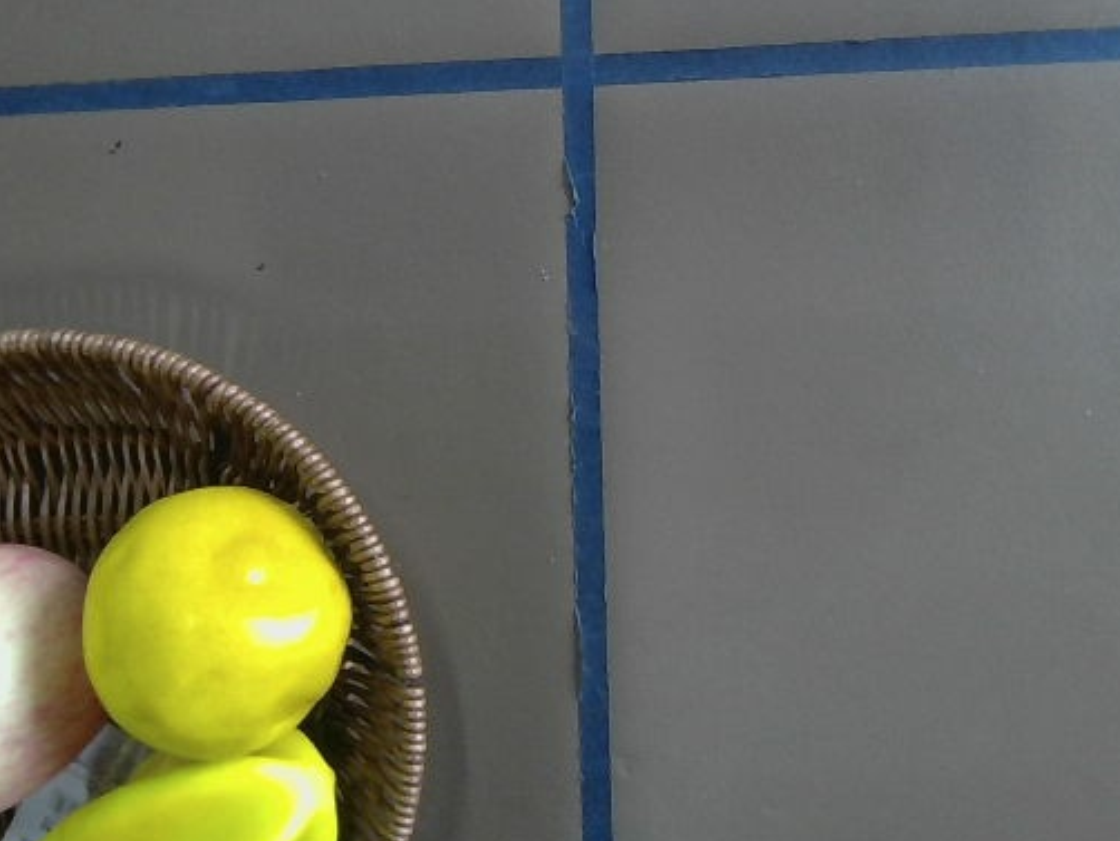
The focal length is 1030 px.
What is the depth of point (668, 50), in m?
0.33
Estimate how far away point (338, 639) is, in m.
0.30
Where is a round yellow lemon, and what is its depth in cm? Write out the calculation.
Position in the image: (219, 601)
Endpoints: (153, 502), (272, 740)
Span in pixels = √((272 − 153)² + (740 − 502)²) = 266 px
True span ≈ 7.5 cm
Depth = focal length × true span / span in pixels = 1030 × 7.5 / 266 = 29.0 cm
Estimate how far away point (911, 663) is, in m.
0.33
